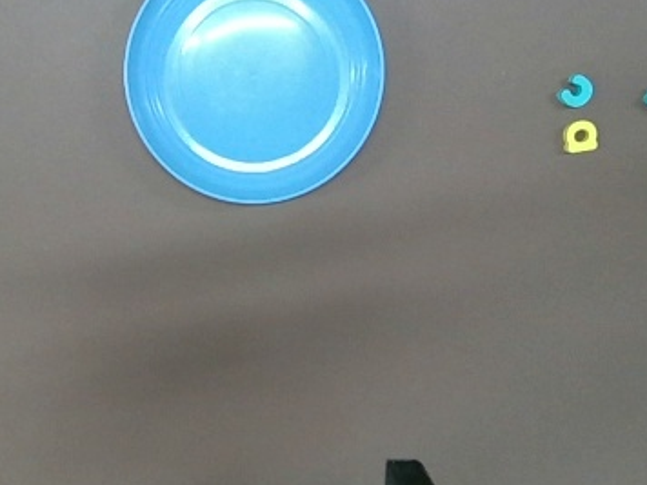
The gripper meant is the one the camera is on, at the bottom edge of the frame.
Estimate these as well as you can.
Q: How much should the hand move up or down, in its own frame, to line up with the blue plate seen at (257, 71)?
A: 0.136 m up
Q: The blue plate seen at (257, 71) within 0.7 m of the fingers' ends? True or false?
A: True
